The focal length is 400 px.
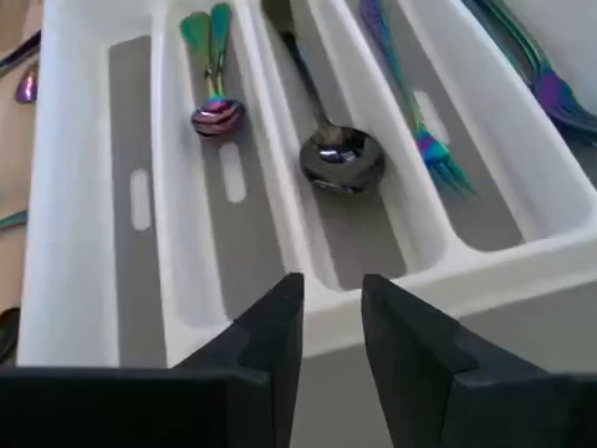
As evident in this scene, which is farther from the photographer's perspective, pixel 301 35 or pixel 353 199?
pixel 301 35

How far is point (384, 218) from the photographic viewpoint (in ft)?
0.72

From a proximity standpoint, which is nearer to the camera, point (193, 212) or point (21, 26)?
point (193, 212)

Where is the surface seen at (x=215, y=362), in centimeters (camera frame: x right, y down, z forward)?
(-1.3, 2.1, 6.1)

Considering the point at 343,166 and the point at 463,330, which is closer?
the point at 463,330

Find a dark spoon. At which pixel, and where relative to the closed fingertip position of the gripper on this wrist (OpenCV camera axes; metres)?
(341, 156), offset (0.014, -0.057, 0.109)

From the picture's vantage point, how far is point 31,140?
28.5cm

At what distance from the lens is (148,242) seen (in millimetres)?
232

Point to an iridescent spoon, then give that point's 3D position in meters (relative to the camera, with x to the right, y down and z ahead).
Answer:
(219, 115), at (-0.050, -0.069, 0.254)

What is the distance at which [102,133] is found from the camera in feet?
0.89

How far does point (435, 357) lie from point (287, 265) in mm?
151

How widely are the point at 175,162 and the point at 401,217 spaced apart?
13.1 cm

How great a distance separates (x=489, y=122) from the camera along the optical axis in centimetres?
22.6

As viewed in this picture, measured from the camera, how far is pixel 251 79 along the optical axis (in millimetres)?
261

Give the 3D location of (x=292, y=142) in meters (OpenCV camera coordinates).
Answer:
(-0.003, -0.048, 0.240)

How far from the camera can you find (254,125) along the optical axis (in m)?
0.26

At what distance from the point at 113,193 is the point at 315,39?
0.545 feet

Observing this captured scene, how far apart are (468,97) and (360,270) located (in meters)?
0.12

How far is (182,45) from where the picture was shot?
0.29m
